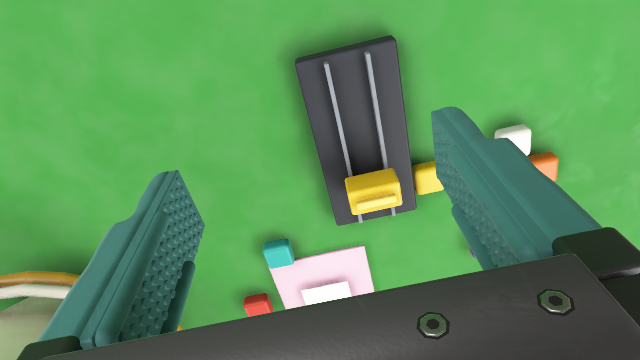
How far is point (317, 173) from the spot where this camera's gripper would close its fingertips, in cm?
27.1

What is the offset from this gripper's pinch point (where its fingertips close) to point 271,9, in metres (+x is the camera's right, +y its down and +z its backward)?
(-0.037, -0.141, -0.184)

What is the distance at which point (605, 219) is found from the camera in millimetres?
478

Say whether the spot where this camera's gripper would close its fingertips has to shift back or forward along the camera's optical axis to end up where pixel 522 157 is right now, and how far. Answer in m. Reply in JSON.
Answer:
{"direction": "back", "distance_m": 0.048}

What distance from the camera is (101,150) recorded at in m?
0.397

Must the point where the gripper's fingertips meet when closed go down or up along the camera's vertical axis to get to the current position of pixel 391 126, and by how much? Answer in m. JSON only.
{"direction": "up", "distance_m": 0.048}

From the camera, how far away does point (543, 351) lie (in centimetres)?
5.2

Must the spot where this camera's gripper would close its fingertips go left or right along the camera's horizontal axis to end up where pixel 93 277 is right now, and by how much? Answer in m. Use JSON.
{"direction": "left", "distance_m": 0.055}

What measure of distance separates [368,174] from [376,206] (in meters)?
0.033

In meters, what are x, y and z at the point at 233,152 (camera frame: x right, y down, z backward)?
(-0.088, -0.028, -0.406)

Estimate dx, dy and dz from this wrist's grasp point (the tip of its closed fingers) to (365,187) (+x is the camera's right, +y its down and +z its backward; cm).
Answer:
(4.7, 1.0, -22.0)

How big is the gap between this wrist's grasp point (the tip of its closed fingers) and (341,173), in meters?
0.252

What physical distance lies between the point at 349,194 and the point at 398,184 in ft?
0.152

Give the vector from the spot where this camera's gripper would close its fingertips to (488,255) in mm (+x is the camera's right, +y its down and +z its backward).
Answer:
(50, 24, 44)

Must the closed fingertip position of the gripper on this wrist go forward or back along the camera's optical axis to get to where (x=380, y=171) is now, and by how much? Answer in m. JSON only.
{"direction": "forward", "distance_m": 0.238}

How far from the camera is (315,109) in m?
0.367

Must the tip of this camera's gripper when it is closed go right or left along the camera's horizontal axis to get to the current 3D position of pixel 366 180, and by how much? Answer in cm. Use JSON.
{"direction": "right", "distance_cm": 4.9}

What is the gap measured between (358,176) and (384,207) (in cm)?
4.0

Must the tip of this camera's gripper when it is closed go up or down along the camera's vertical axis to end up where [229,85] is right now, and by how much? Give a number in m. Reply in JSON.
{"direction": "up", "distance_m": 0.085}

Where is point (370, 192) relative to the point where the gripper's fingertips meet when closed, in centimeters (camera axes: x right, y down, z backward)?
(5.1, 1.5, -21.9)
